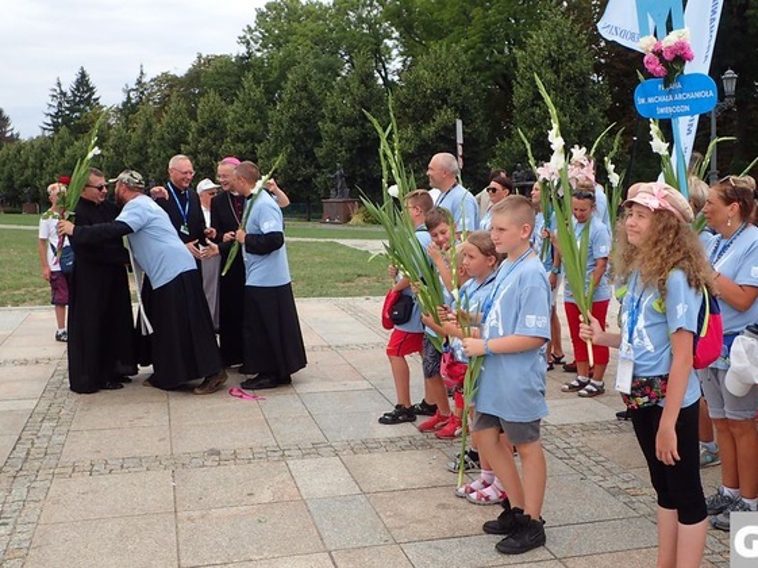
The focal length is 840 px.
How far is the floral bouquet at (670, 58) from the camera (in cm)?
428.9
